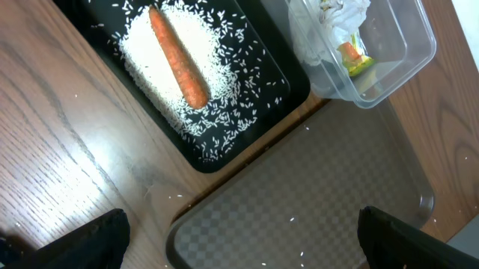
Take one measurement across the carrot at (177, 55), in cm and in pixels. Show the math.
Real span ≈ 2.2 cm
Endpoints: (168, 61), (185, 52)
Apparent span = √((185 - 168)² + (61 - 52)²) = 19 px
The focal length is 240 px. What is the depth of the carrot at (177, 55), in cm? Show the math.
Depth = focal length · real span / apparent span = 240 · 2.2 / 19 = 27.8 cm
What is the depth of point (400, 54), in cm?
32.6
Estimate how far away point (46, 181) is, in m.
0.291
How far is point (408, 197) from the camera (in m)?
0.438
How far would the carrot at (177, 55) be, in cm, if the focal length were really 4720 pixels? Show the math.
Depth = focal length · real span / apparent span = 4720 · 2.2 / 19 = 546.5 cm
